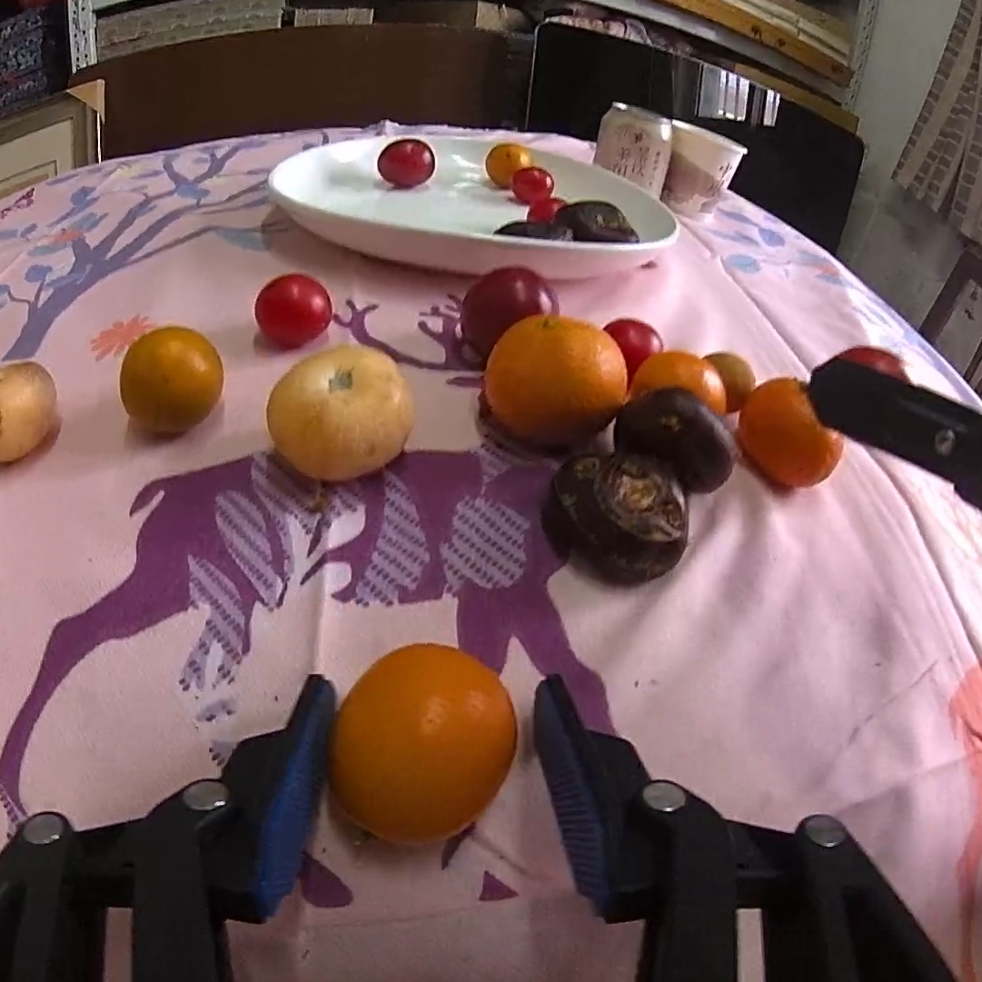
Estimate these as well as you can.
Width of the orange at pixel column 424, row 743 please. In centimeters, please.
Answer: About 3.6cm.
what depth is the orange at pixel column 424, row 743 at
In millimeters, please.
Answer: About 98mm.
